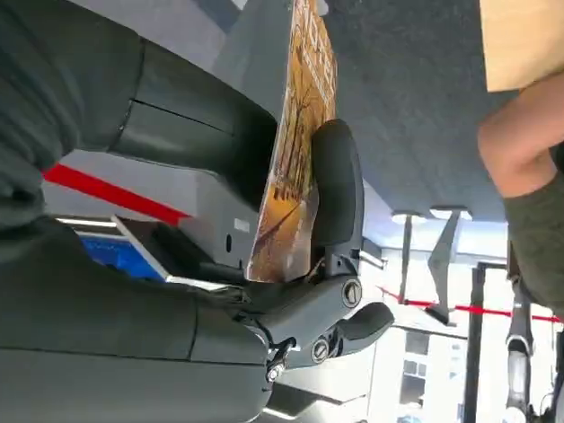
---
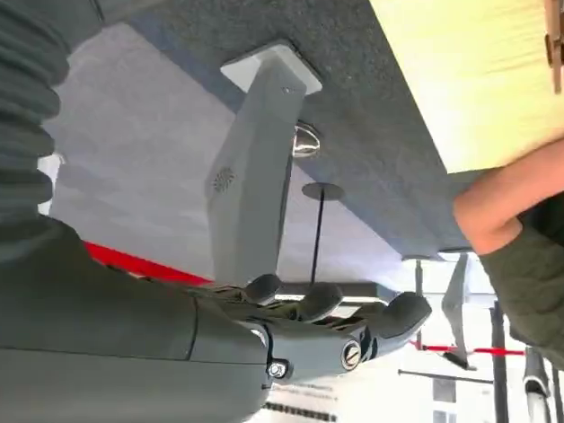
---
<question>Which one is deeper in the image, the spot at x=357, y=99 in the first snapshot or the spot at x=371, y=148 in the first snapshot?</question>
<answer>The spot at x=371, y=148 in the first snapshot.</answer>
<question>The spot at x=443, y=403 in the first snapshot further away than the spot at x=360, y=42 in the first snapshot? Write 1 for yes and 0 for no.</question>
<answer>1</answer>
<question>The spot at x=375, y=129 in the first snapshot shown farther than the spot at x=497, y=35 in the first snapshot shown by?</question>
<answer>191 cm.</answer>
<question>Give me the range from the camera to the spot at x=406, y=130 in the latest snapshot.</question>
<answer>183 cm.</answer>
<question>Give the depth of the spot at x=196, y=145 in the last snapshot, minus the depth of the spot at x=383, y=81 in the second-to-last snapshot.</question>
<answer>53 cm.</answer>
